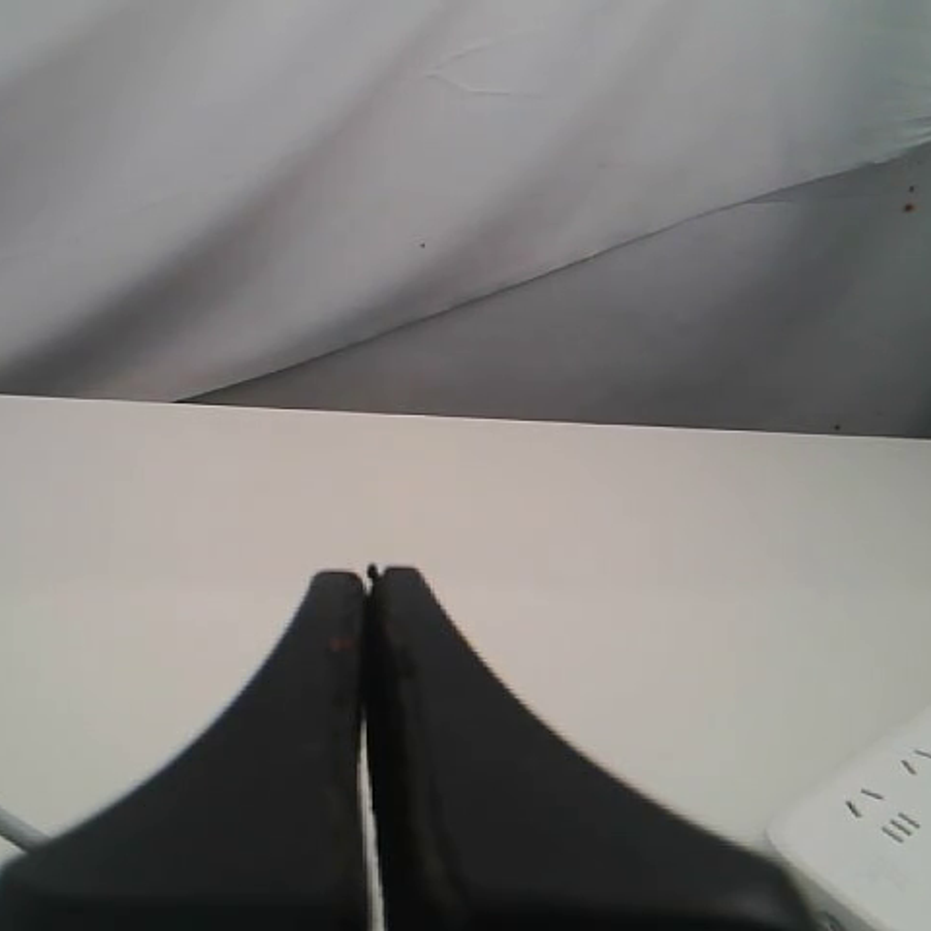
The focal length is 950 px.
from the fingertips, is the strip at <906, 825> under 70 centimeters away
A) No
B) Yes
B

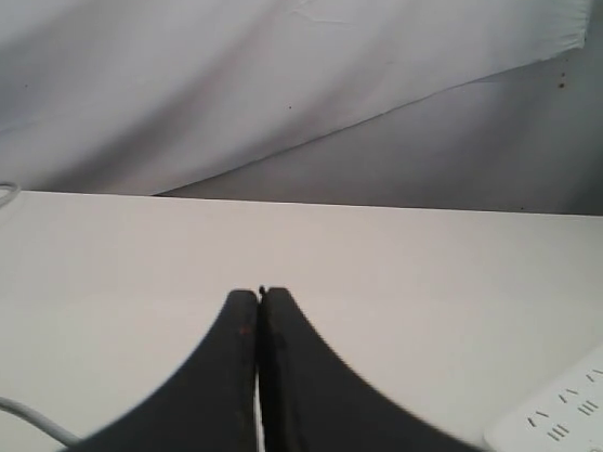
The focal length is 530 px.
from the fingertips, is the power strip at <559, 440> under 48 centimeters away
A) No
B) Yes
B

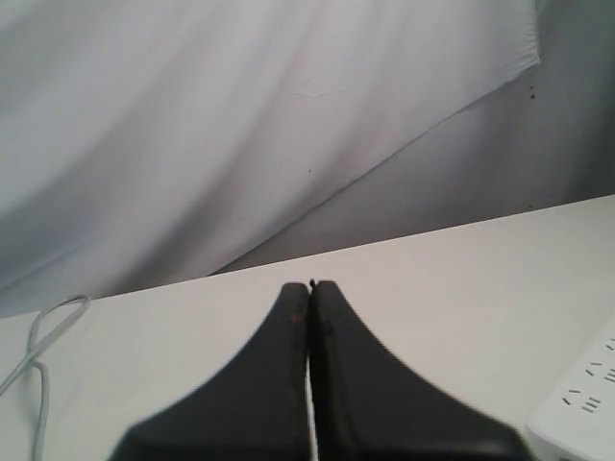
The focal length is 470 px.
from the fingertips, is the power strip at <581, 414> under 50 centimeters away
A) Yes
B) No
A

